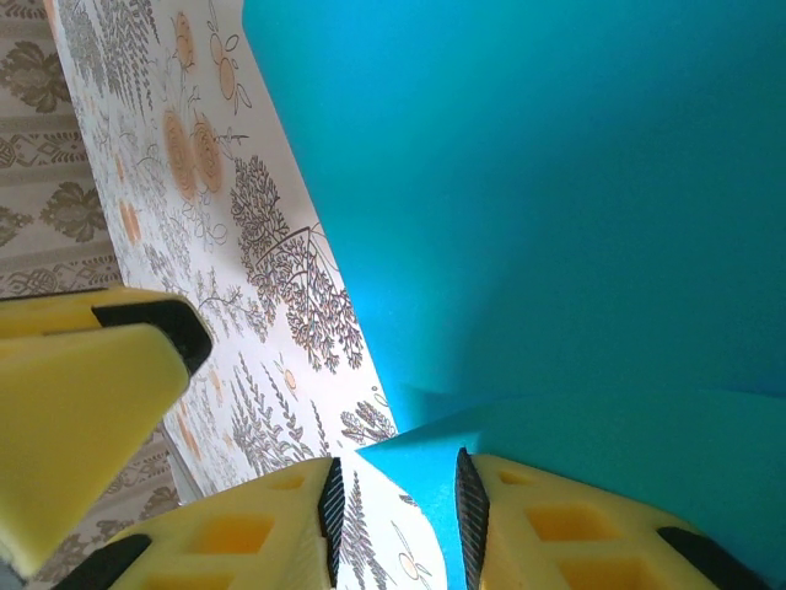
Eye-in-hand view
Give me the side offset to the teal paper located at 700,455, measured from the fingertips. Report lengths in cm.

right 3.6 cm

